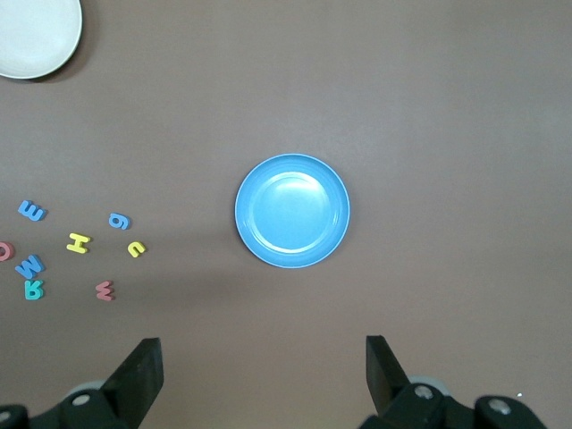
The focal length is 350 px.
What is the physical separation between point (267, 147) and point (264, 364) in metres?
0.397

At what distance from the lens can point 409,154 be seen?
621 millimetres

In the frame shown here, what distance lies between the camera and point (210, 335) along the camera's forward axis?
2.070ft

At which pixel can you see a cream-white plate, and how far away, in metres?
[36, 36], 0.558 metres

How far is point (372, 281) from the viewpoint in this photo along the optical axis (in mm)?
639

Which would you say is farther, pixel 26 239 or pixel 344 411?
pixel 344 411

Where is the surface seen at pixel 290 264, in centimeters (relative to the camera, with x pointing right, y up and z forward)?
(0.4, -8.6, 60.5)

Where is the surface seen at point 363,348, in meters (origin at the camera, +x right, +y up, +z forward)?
(0.142, -0.249, 0.650)

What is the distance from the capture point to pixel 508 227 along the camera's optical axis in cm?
64.4

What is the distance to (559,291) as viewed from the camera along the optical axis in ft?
2.175

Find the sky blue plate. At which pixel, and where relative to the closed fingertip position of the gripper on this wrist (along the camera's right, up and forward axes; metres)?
(293,210), offset (0.021, 0.069, 0.449)

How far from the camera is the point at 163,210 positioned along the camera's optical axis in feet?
1.984

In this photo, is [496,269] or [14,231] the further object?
[496,269]

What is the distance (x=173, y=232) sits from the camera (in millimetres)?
610

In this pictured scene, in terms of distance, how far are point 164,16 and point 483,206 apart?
2.147 feet

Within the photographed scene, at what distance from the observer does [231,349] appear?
63.6cm

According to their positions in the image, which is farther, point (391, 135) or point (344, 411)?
point (344, 411)

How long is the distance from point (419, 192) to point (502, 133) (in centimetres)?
18.7

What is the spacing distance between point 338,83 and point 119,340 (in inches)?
23.76
